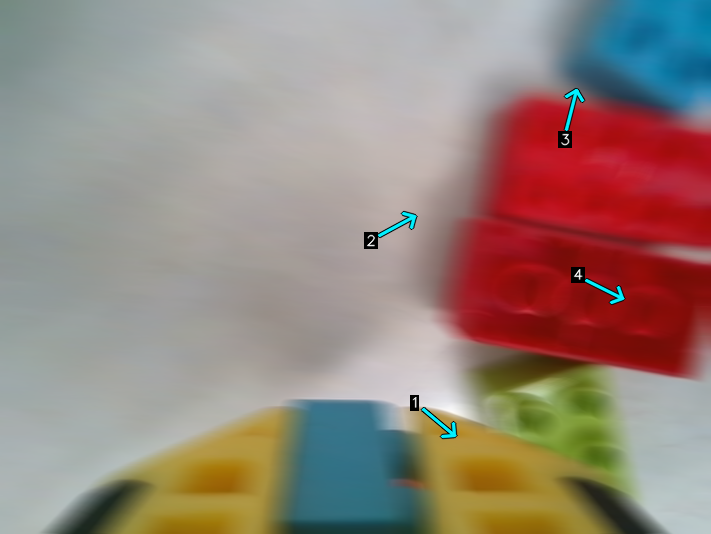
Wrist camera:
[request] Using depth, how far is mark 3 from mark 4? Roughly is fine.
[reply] Approx. 6 centimeters
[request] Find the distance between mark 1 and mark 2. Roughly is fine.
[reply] Approx. 7 centimeters
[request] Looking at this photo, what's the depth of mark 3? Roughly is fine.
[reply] Approx. 13 centimeters
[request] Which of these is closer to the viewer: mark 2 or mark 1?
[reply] Mark 1
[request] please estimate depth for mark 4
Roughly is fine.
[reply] Approx. 11 centimeters
